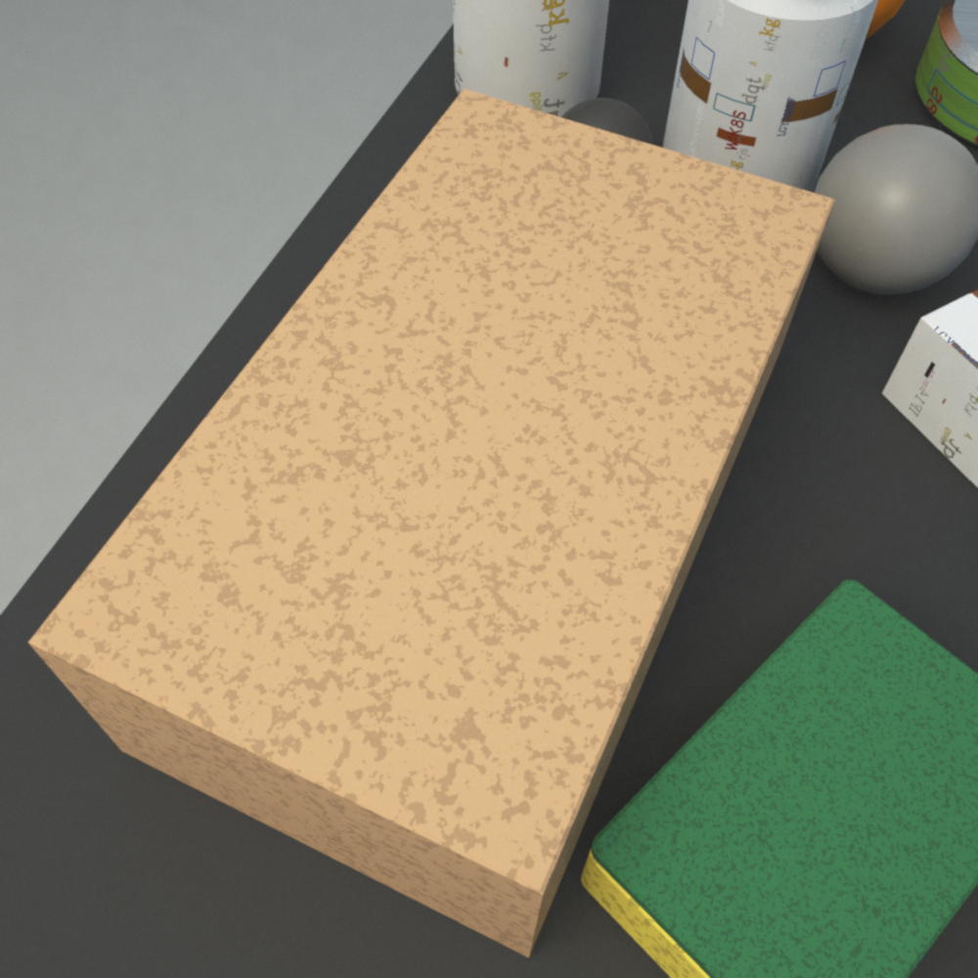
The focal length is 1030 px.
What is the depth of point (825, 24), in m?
0.318
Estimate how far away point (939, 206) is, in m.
0.328
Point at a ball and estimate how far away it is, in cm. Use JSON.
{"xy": [899, 209], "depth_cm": 32.9}
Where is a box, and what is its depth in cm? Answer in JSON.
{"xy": [450, 508], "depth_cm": 23.8}
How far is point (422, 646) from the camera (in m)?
0.218
